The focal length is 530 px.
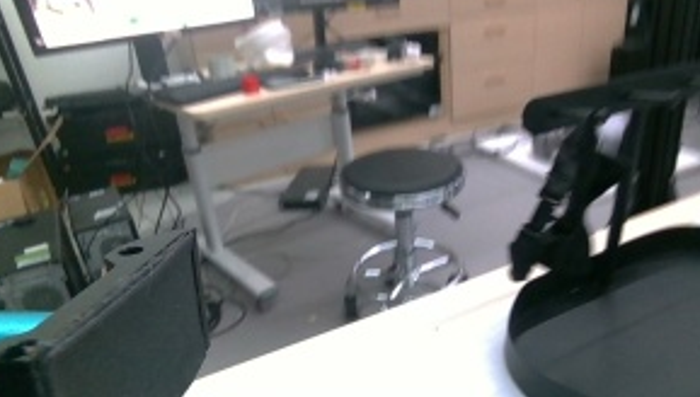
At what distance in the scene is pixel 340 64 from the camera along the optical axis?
1.635 meters

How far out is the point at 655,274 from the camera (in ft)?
1.519

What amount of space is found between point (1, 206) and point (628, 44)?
317.6 cm

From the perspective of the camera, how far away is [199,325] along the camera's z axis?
9.3 centimetres

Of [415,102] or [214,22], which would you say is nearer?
[214,22]

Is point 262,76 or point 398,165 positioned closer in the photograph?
point 398,165

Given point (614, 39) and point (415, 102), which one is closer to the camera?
point (415, 102)

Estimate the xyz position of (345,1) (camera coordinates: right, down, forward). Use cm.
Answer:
(-1.1, -66.4, 181.4)

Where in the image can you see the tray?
[614,344]

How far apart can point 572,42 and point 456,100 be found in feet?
2.877

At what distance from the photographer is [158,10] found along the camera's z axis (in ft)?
4.966

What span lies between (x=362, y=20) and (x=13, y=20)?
5.201 feet

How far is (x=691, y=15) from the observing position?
1.234 metres

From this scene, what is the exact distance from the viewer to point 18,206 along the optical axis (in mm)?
2101

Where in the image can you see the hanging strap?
(555, 216)

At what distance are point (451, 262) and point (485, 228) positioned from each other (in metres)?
0.461

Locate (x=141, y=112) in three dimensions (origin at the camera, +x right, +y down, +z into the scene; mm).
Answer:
(-961, -397, 2576)

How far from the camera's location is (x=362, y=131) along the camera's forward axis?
281.2 centimetres

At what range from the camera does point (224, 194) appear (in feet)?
8.531
